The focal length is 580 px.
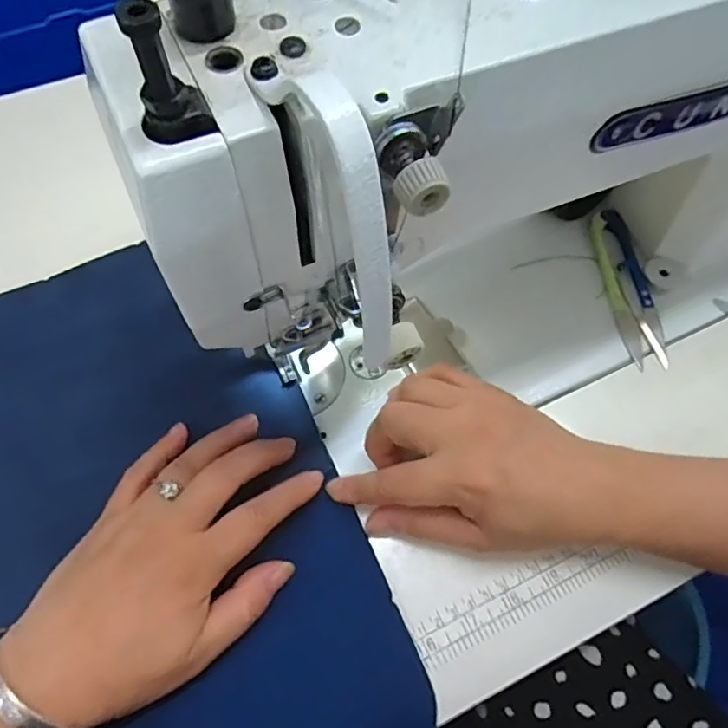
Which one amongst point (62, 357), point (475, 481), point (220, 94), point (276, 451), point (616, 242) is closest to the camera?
point (220, 94)

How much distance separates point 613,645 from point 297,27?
452mm

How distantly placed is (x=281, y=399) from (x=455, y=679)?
17.8cm

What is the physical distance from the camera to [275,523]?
0.30 metres

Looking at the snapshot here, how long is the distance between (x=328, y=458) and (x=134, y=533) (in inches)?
4.44

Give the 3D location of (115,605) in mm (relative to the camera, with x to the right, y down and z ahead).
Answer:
(-109, 106, 254)

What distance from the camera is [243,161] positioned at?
6.39 inches

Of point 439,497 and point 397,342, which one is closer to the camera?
point 397,342

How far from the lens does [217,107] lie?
160 mm

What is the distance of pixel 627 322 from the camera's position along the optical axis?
0.38 metres

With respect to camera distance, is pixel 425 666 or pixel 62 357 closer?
pixel 425 666

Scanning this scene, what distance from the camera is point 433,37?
6.88 inches

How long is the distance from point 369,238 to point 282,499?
0.625 feet

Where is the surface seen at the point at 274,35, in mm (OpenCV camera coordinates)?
(-26, -97, 170)

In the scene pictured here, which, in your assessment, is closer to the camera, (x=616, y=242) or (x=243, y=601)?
(x=243, y=601)

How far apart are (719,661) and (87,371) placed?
771 millimetres

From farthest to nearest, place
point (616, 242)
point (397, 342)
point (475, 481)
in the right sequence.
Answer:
1. point (616, 242)
2. point (475, 481)
3. point (397, 342)

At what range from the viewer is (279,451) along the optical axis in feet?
1.06

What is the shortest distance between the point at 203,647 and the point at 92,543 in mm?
74

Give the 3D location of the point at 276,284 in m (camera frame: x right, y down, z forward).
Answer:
(-0.032, -0.029, 0.212)

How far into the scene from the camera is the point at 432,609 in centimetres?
30.5

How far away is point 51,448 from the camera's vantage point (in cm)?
33.7

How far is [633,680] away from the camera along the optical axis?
0.42 metres
